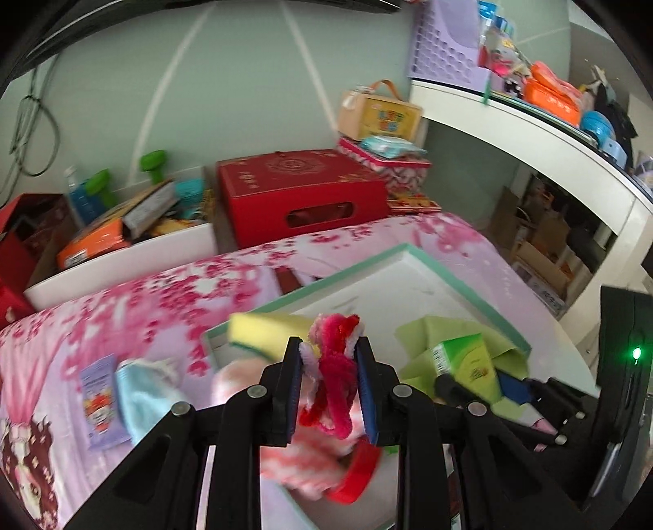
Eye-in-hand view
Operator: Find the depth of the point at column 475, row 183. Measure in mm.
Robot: Depth: 1089 millimetres.
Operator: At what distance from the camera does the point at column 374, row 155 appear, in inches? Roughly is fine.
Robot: Looks like 21 inches.
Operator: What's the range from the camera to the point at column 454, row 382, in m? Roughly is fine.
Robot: That's 0.15 metres.
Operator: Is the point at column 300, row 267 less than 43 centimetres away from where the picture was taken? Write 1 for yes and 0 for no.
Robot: 1
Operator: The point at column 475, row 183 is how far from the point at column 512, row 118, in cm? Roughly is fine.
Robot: approx 86 centimetres
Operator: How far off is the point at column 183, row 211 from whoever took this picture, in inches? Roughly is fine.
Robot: I'd estimate 17 inches.
